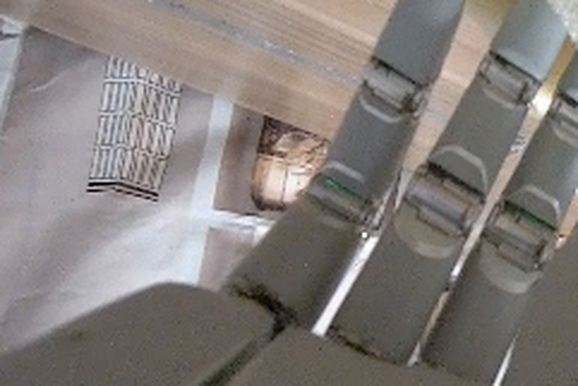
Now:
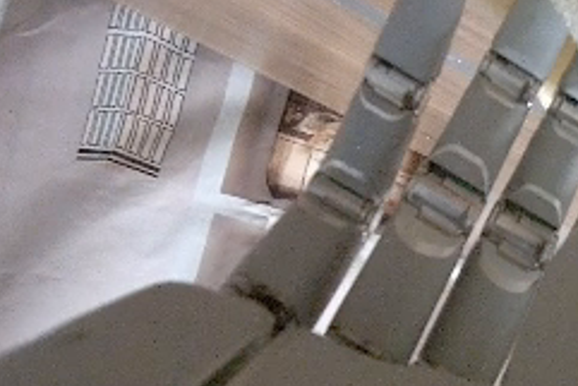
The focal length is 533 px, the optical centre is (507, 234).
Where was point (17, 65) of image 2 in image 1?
[31, 117]
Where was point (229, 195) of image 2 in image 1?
[220, 210]
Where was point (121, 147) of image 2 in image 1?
[124, 178]
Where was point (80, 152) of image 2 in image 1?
[89, 185]
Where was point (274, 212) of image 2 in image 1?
[261, 221]
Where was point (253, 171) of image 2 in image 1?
[239, 188]
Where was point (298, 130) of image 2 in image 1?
[275, 150]
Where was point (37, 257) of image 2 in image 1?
[61, 278]
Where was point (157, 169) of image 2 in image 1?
[156, 193]
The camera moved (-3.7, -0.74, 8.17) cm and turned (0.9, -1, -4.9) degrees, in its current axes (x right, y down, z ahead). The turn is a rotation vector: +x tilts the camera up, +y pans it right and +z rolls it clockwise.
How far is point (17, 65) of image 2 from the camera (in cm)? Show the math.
Match in image 1: (31, 117)
Lens distortion: small, but non-square pixels can throw off triangulation
Depth ≈ 40.6 cm
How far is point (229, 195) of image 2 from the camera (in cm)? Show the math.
Match in image 1: (220, 210)
Lens distortion: small
Corrected for the turn = (220, 210) rotated by (-0.9, 1, 4.9) degrees = (235, 195)
Shift in x = 235 - 229 = 6 px, too small to triangulate
Depth ≈ 44.9 cm
